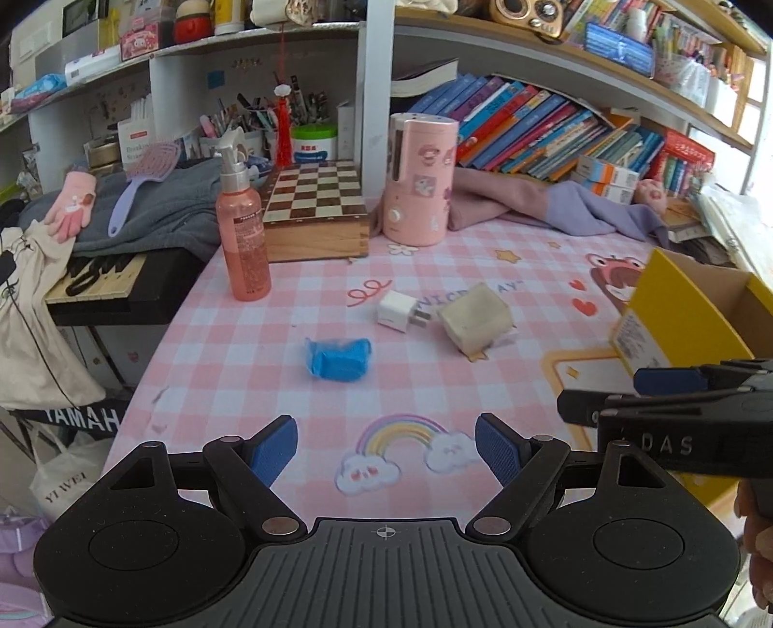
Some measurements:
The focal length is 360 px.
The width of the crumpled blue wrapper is 3.1 cm.
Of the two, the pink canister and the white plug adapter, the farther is the pink canister.
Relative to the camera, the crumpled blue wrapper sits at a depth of 27.0 cm.
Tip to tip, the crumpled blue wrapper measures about 4.9 cm.
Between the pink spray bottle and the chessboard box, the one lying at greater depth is the chessboard box.
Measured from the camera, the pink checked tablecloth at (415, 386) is 28.1 cm away.
